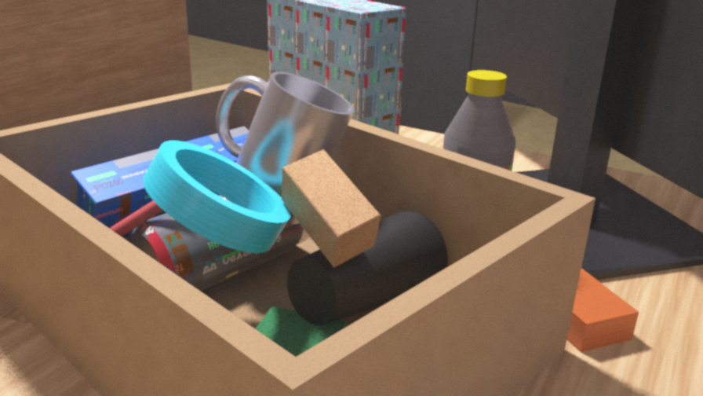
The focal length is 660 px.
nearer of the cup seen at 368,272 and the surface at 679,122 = cup seen at 368,272
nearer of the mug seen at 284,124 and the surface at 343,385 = surface at 343,385
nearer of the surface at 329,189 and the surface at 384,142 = surface at 329,189
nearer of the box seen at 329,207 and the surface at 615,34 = box seen at 329,207
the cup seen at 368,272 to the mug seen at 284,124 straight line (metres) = 0.12
